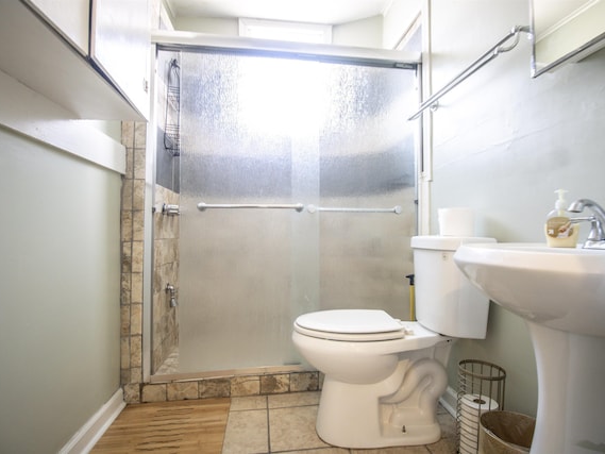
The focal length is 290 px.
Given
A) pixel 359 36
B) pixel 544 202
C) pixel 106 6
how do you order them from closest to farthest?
1. pixel 106 6
2. pixel 544 202
3. pixel 359 36

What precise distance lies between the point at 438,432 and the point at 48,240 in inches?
62.2

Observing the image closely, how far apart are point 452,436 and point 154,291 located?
1.48 m

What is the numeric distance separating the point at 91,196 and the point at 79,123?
28 centimetres

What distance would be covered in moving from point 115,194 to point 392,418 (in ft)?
5.09

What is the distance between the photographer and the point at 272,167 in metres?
1.57

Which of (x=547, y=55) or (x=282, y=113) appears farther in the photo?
(x=282, y=113)

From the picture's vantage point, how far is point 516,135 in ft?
3.45

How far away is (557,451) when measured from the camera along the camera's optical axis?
2.17ft

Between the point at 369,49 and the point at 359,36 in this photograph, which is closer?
the point at 369,49

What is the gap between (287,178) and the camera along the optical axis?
5.18 feet

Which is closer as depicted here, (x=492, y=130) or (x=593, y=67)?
(x=593, y=67)

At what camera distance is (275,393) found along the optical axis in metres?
1.52

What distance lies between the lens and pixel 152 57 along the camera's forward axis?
4.77 feet

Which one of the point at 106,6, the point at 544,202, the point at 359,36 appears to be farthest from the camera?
the point at 359,36

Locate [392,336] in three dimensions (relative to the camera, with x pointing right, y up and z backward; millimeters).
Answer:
(335, -406, -1090)

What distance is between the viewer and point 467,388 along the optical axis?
1.28 metres

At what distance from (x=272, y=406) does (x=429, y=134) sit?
5.28 feet

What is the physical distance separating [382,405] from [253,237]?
0.95 meters

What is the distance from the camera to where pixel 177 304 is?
1.49 meters

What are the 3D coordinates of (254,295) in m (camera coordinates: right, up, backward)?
(-0.25, -0.36, -1.55)

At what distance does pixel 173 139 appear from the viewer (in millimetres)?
1537

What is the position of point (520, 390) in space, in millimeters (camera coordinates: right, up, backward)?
(761, -572, -1033)
